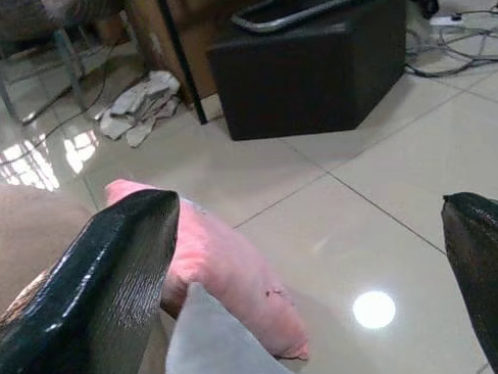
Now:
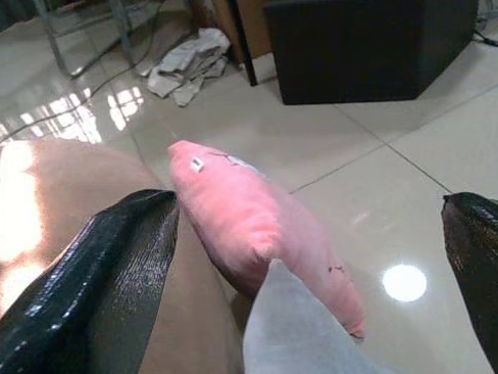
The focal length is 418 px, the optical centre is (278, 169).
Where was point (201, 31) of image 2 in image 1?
[152, 74]
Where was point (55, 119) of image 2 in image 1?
[8, 165]
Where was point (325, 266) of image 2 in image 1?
[261, 291]
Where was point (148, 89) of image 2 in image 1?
[101, 132]
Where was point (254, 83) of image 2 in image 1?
[204, 121]
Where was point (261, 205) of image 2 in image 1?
[190, 235]
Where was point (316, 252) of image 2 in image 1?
[251, 278]
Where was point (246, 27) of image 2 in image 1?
[194, 68]
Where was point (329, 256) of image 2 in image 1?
[266, 282]
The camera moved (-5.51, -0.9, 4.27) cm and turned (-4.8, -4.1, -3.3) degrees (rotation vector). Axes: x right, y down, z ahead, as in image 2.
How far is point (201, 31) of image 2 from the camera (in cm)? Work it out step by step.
In image 1: (152, 74)
Lens distortion: small
With the camera's turn undone = (152, 74) rotated by (4.8, 4.1, 3.3) degrees = (188, 32)
Parallax in x = 188 - 201 = -13 px
Pixels from centre = 188 - 278 = -90 px
Depth = (focal length × move right - pixels from centre × move ahead) / parallax = (418 × (-5.51) - (-90) × 4.27) / (-13) = (-2303.18 - (-384.3)) / (-13) = -1918.88 / (-13) = 147.6 cm
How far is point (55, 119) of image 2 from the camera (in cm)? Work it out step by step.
In image 1: (8, 165)
Lens distortion: small
With the camera's turn undone = (8, 165) rotated by (4.8, 4.1, 3.3) degrees = (49, 117)
Parallax in x = 49 - 55 = -6 px, too small to triangulate
Estimated depth ≈ 141.3 cm
